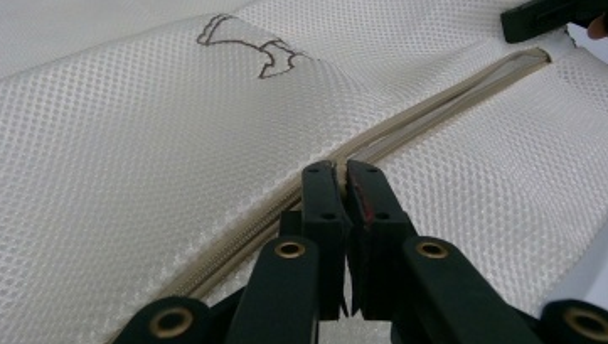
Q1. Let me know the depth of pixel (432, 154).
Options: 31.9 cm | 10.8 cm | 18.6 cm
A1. 18.6 cm

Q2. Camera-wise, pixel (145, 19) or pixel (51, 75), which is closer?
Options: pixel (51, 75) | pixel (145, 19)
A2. pixel (51, 75)

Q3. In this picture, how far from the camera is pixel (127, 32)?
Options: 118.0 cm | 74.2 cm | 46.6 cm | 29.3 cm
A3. 29.3 cm

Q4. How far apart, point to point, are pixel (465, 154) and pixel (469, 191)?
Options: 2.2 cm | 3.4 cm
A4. 2.2 cm

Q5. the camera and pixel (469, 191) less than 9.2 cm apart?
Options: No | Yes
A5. No

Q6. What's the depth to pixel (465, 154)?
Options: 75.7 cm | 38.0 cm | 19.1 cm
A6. 19.1 cm

